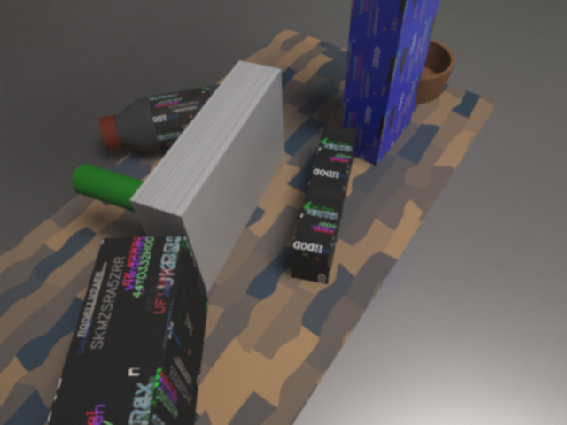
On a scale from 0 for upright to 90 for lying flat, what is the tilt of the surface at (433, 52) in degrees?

7

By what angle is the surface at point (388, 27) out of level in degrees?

90

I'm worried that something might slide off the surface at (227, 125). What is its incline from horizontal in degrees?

0

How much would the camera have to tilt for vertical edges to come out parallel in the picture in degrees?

52

